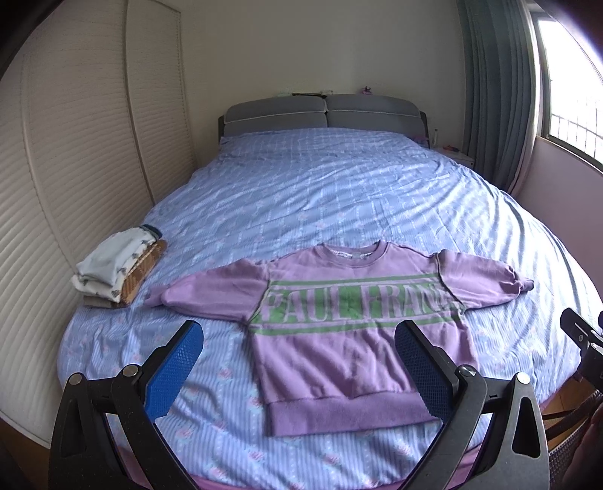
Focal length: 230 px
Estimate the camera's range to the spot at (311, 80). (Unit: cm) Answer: approximately 170 centimetres
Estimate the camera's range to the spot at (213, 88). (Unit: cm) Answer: approximately 172 centimetres
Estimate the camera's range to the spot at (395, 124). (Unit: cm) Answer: approximately 162 centimetres
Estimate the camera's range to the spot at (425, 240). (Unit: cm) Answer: approximately 52 centimetres
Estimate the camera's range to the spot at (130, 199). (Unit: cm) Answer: approximately 126 centimetres
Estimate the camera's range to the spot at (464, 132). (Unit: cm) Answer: approximately 175 centimetres
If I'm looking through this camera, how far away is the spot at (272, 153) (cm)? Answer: approximately 132 centimetres
